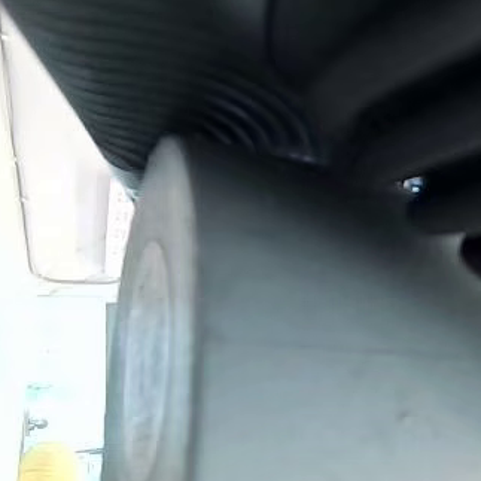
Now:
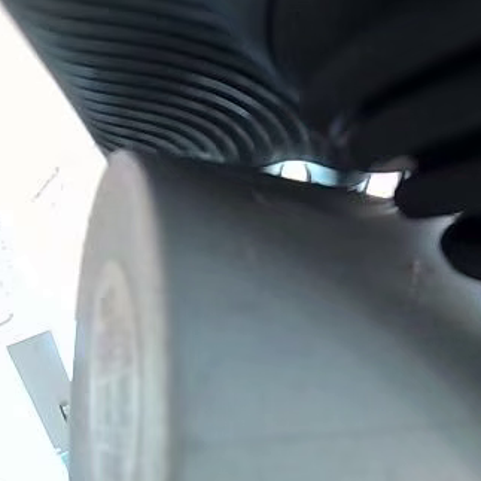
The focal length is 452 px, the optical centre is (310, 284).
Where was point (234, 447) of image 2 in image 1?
moved
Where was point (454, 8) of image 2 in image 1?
on the gripper
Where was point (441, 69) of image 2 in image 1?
on the gripper
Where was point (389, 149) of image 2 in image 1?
on the gripper
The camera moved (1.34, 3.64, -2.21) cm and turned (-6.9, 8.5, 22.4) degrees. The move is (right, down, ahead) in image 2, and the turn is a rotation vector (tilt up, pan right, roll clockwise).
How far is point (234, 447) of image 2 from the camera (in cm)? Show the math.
In image 1: it moved, so can't triangulate
Depth: about 5.9 cm
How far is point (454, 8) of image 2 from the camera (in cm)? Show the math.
In image 1: it moves with the camera, so can't triangulate
Depth: about 4.8 cm
